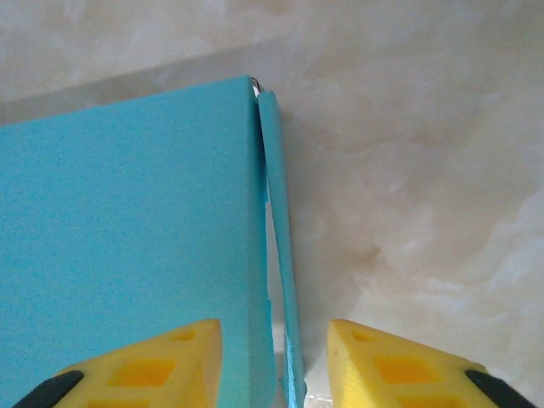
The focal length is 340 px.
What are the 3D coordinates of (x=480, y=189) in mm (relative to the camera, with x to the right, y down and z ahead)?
(84, -6, 136)

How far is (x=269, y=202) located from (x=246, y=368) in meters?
0.066

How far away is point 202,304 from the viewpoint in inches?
4.81

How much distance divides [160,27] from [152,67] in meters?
0.020

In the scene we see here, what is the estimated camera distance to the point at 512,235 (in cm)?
13.3

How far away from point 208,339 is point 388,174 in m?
0.103

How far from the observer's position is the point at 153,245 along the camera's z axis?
0.427ft

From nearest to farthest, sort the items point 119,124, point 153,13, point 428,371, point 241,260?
point 428,371 → point 241,260 → point 119,124 → point 153,13

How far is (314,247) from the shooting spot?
15.5 centimetres

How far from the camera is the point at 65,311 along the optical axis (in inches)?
5.34

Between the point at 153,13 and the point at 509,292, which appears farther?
the point at 153,13

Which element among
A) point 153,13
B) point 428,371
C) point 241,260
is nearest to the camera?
point 428,371

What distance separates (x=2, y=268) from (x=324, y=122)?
0.156 meters

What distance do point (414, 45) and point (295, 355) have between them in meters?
0.135

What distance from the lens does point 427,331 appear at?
5.64 inches

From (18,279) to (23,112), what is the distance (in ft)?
0.357

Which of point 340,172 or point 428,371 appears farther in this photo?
point 340,172

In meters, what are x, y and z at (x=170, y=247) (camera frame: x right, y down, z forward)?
(-0.039, 0.017, 0.128)

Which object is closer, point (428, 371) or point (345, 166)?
point (428, 371)

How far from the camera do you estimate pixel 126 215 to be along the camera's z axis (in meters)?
0.135

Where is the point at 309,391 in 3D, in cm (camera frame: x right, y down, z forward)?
(1.8, 8.9, 15.9)

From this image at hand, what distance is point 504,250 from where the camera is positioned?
0.440ft

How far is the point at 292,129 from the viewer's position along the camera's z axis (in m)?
0.156
